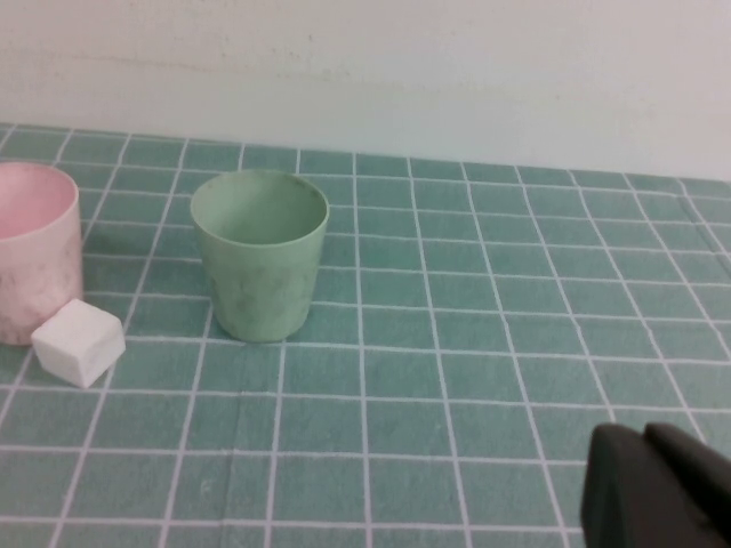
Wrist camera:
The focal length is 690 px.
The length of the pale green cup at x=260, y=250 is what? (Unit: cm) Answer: approx. 11 cm
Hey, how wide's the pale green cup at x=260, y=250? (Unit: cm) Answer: approx. 7 cm
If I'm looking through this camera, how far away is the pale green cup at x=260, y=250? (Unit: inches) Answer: approx. 14 in
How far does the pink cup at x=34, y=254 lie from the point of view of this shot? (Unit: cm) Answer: approx. 37 cm
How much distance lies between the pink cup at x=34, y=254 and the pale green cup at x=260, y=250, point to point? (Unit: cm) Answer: approx. 12 cm
